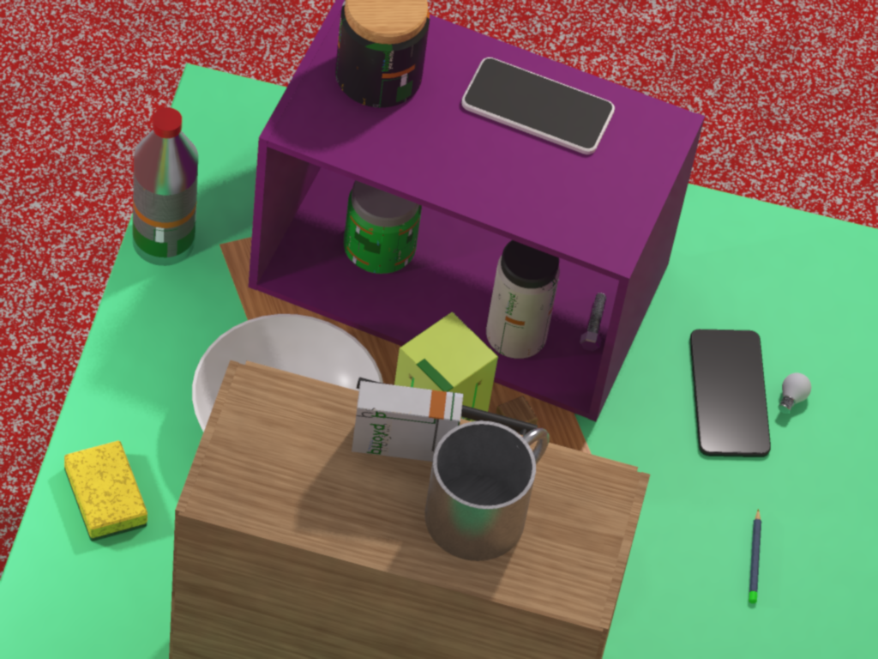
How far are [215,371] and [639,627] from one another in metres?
0.505

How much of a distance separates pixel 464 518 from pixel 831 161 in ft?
6.078

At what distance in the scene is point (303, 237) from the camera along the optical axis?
3590mm

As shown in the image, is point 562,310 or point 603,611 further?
point 562,310

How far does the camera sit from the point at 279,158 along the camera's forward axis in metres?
3.430

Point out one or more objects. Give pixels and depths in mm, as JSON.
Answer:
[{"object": "bottle", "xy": [165, 191], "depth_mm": 3459}, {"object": "box", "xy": [403, 420], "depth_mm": 2920}]

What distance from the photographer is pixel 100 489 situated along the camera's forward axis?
337.7 cm

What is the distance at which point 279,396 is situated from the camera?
2.997m

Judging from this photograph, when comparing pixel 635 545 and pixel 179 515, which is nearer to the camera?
pixel 179 515

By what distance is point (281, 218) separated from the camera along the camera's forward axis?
354.6 centimetres

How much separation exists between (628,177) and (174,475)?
0.549 m

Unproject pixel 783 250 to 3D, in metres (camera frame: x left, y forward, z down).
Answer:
(-0.371, 3.649, -0.085)

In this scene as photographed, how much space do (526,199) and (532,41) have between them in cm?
137.2

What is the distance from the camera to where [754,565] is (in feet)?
11.201

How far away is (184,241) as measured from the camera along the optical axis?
3.547m

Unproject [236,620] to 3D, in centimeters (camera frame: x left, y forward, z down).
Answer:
(18.2, 304.4, 26.2)

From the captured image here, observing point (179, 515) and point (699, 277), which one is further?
point (699, 277)

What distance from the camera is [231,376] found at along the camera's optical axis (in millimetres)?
3004
